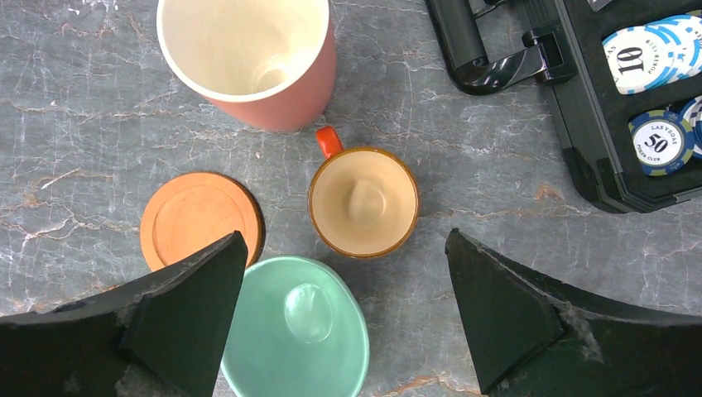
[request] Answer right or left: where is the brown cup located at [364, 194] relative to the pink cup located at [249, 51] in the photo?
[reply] right
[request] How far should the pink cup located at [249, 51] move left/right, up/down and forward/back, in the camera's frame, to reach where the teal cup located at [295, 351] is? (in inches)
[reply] right: 1.2; down: 8.1; forward: 0.1
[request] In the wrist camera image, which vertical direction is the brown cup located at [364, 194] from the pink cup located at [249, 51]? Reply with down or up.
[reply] down
